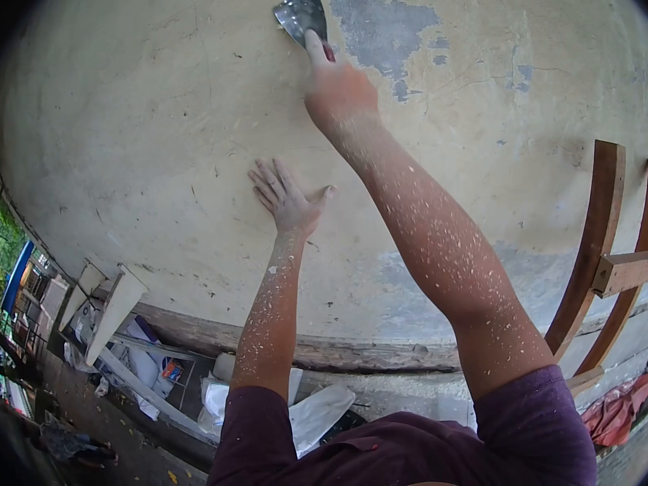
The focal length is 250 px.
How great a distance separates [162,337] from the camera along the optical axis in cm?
230.5

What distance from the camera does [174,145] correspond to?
39.8cm

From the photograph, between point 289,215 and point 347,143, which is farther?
point 289,215

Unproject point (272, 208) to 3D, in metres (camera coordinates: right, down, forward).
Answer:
(-0.095, -0.063, 0.452)

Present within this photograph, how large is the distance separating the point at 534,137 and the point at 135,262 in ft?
4.421

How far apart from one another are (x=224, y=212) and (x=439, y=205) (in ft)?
1.540

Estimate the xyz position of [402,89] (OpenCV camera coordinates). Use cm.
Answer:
(10.5, -21.1, 28.2)

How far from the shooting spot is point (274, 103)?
32.9 cm

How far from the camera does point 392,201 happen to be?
0.211 metres

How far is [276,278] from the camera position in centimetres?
37.0

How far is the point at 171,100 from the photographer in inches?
12.84

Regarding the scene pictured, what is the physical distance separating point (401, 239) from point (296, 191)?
0.833ft

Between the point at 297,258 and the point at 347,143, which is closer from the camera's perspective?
the point at 347,143

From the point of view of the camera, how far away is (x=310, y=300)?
808mm

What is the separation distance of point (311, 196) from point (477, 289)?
1.122ft

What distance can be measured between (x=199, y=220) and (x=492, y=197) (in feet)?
2.150

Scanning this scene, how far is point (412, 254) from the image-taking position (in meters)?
0.212

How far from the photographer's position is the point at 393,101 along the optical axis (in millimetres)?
300

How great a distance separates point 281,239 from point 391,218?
0.778ft

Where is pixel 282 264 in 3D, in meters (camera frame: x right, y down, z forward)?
(-0.064, 0.034, 0.383)
